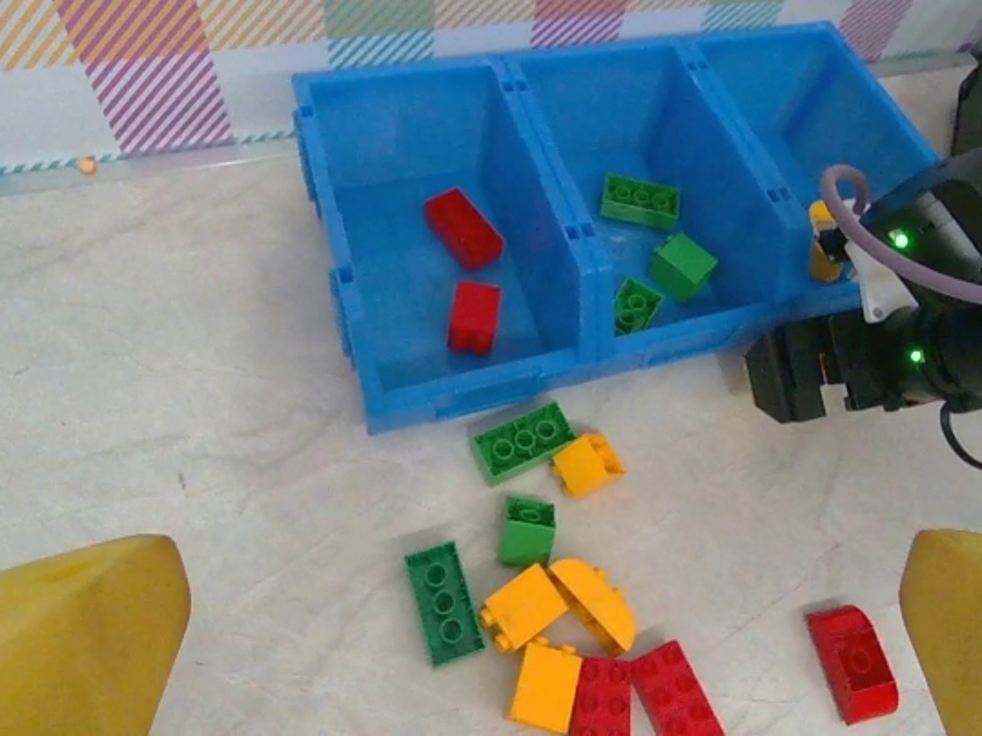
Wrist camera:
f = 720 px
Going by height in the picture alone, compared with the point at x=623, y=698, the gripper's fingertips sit higher.
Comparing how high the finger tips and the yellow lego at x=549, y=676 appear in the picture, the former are higher.
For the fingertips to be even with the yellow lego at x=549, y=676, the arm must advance 19 cm.
